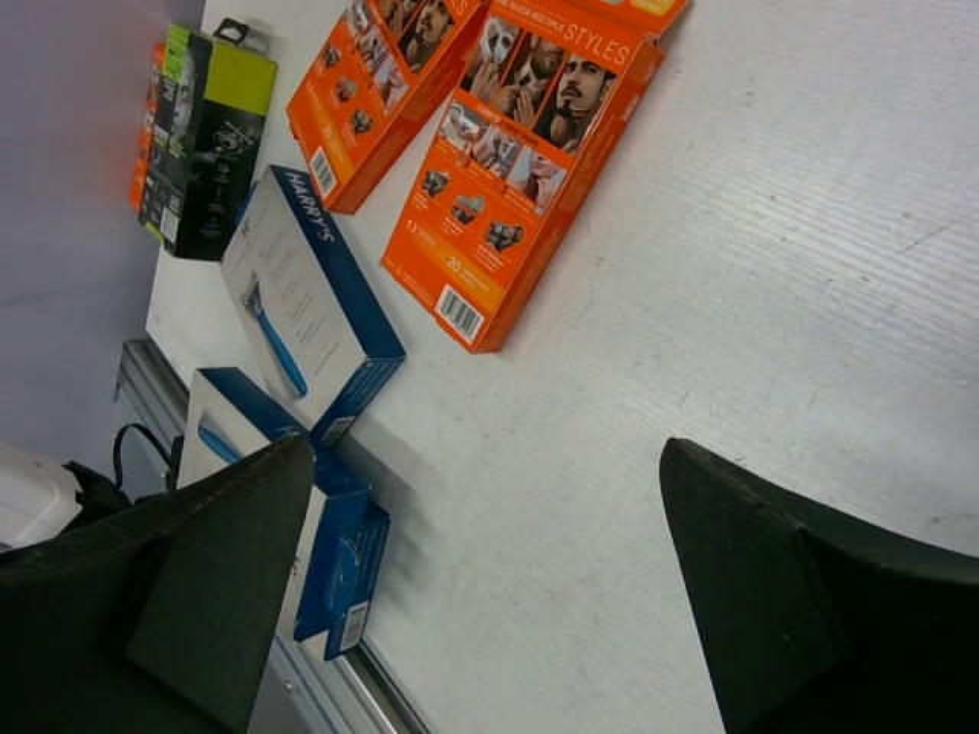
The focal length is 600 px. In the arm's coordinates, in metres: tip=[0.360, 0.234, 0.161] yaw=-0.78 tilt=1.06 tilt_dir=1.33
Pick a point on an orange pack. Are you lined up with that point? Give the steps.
Orange pack: pixel (559, 72)
Spot straight below the gripper: (718, 403)
Error right in the picture ≈ -0.068 m
Error up in the picture ≈ 0.155 m
Picture right, in the arm's axes = (cos(yaw), sin(yaw)) = (cos(-0.78), sin(-0.78)) = (0.711, -0.703)
Picture up, in the arm's axes = (-sin(yaw), cos(yaw)) = (0.703, 0.711)
Move = error right * picture right + error up * picture up = -0.068 * (0.711, -0.703) + 0.155 * (0.703, 0.711) = (0.061, 0.158) m
New position = tip + move = (0.360, 0.234) + (0.061, 0.158) = (0.421, 0.392) m
Distance to move = sqrt(0.061^2 + 0.158^2) = 0.169 m
Lined up (within 0.02 m)? 0.169 >= 0.02, so no
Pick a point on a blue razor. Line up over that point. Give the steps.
Blue razor: pixel (253, 294)
Spot straight below the gripper: (718, 403)
Error right in the picture ≈ -0.347 m
Error up in the picture ≈ 0.065 m
Picture right, in the arm's axes = (cos(yaw), sin(yaw)) = (cos(-0.78), sin(-0.78)) = (0.711, -0.703)
Picture up, in the arm's axes = (-sin(yaw), cos(yaw)) = (0.703, 0.711)
Move = error right * picture right + error up * picture up = -0.347 * (0.711, -0.703) + 0.065 * (0.703, 0.711) = (-0.201, 0.290) m
New position = tip + move = (0.360, 0.234) + (-0.201, 0.290) = (0.159, 0.524) m
Distance to move = sqrt((-0.201)^2 + 0.290^2) = 0.353 m
Lined up already (within 0.02 m)? 0.353 >= 0.02, so no
